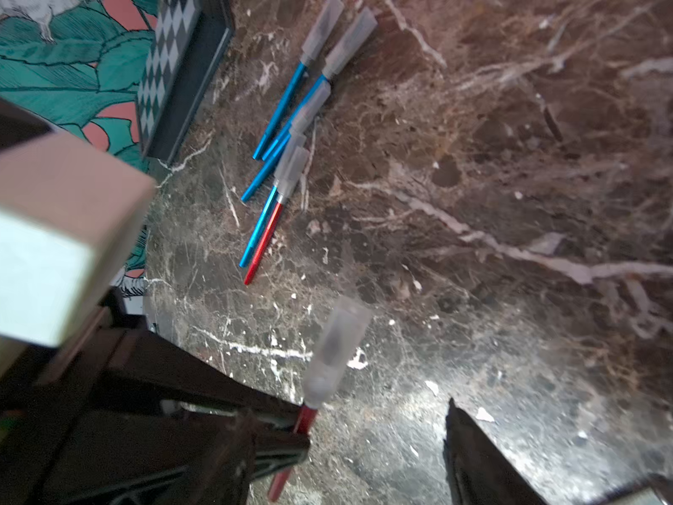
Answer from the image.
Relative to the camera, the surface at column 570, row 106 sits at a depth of 11.9 centimetres.
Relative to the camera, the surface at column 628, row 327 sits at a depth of 10.4 centimetres.
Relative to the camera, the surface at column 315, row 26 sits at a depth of 22.0 centimetres.
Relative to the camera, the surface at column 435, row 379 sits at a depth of 15.7 centimetres.
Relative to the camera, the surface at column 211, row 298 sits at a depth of 36.5 centimetres.
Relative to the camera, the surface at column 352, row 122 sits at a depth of 20.6 centimetres.
